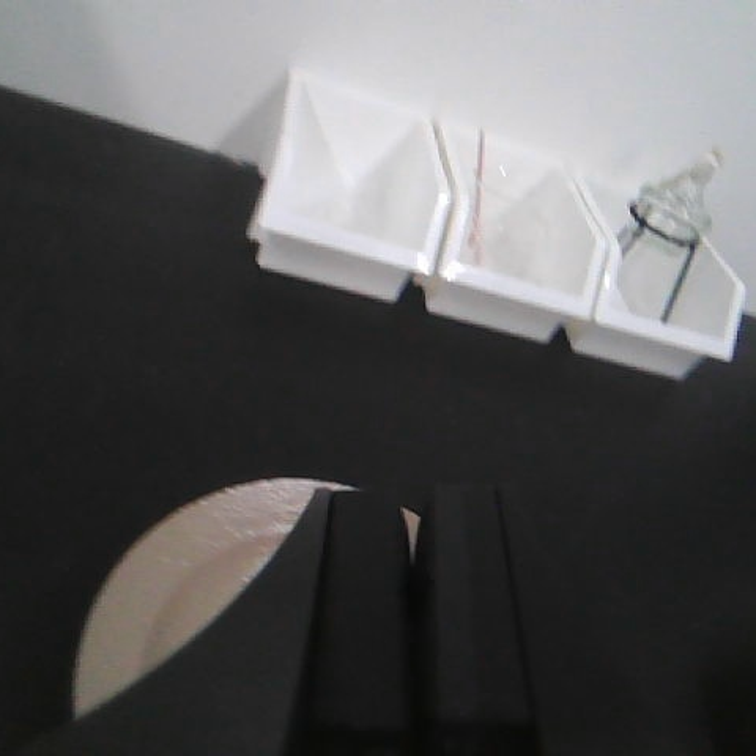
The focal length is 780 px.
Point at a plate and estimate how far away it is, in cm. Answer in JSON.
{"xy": [188, 567], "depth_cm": 38.0}
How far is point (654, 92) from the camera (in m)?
0.843
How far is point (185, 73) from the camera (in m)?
0.785
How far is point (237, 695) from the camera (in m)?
0.070
